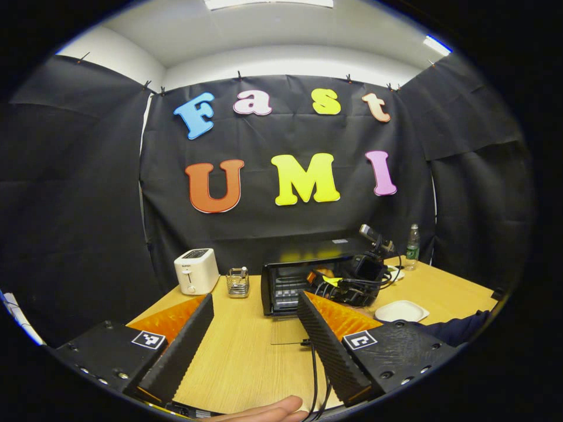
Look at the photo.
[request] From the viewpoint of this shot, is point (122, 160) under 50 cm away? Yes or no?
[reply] no
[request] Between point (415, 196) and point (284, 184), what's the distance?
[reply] approximately 80 cm
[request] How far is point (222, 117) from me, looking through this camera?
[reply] approximately 91 cm
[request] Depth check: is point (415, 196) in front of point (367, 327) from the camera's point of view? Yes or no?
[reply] no
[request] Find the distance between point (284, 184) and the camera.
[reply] approximately 93 cm
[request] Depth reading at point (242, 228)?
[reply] approximately 90 cm
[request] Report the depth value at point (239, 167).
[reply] approximately 91 cm
